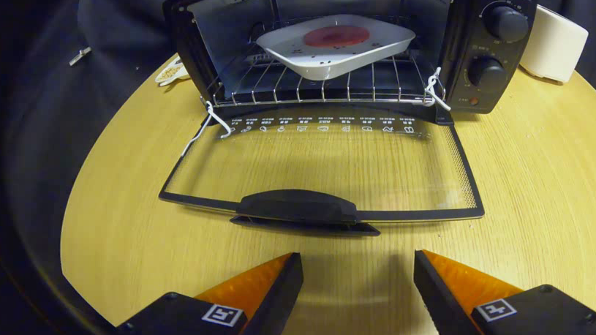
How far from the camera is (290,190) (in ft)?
0.589

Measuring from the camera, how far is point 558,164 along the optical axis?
0.153 metres

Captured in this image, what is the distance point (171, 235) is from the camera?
0.764 feet

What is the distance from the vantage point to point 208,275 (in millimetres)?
196

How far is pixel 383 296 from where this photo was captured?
15.0 cm

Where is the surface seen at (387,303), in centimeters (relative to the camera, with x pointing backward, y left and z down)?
(-14.6, -6.0, 12.1)

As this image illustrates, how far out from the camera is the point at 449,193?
18.5cm

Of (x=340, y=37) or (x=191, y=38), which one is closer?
(x=191, y=38)

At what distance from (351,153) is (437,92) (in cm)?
11.4

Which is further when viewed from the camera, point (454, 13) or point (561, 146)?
point (561, 146)

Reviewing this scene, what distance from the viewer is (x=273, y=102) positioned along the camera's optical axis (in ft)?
0.783

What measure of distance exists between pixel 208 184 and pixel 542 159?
1.273ft

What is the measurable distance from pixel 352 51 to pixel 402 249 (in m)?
0.216

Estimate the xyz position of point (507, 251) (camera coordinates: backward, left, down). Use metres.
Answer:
(-0.134, -0.171, 0.088)

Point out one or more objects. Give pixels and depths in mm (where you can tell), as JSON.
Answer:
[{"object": "round wooden table", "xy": [556, 193], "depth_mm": 138}, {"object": "black toaster oven", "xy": [352, 33], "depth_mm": 236}, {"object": "cream-coloured box", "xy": [553, 44]}, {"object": "dark handle", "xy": [298, 208], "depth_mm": 171}, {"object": "wire rack", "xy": [322, 85]}]

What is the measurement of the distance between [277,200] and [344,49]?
7.08 inches

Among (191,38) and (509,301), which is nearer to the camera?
(509,301)

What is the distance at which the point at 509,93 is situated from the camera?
238 mm
